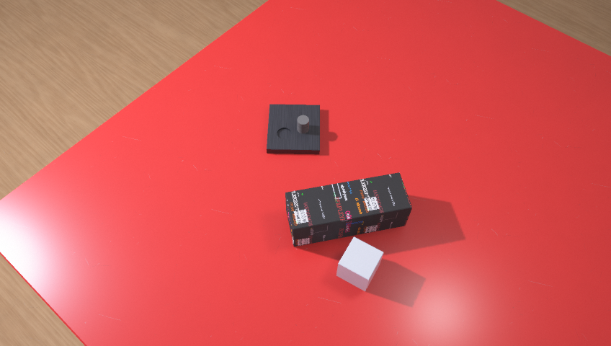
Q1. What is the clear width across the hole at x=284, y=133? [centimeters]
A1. 2.1

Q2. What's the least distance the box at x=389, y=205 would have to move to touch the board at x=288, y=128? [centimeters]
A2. 8.3

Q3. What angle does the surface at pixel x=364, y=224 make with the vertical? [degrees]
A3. 0

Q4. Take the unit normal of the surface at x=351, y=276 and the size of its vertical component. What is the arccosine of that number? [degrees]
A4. 90

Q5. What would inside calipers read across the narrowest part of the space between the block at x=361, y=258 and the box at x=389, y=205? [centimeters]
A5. 1.9

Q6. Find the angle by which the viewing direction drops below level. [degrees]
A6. 58

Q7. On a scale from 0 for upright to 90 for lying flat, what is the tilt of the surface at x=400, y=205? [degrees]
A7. 89

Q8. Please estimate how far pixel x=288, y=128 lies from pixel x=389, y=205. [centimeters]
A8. 20.4

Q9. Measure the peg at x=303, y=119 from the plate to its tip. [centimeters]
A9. 2.2

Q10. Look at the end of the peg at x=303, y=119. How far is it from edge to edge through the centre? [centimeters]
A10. 1.7

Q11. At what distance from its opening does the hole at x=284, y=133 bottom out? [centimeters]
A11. 0.3

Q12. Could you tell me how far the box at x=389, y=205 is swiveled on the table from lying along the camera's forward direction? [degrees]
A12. 78

